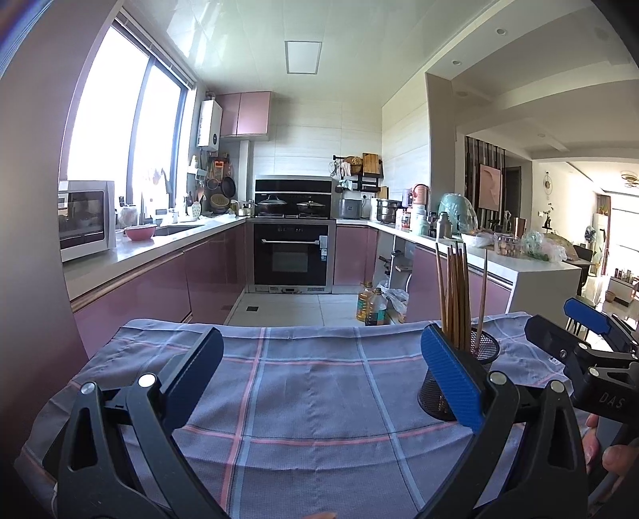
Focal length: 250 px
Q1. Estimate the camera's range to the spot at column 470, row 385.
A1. around 65 mm

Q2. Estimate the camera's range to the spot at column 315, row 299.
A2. around 2456 mm

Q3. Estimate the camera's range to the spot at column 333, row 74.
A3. around 1951 mm

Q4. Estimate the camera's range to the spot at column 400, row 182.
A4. around 2357 mm

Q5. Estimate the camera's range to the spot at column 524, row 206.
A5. around 3221 mm

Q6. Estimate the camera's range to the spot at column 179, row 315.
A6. around 936 mm

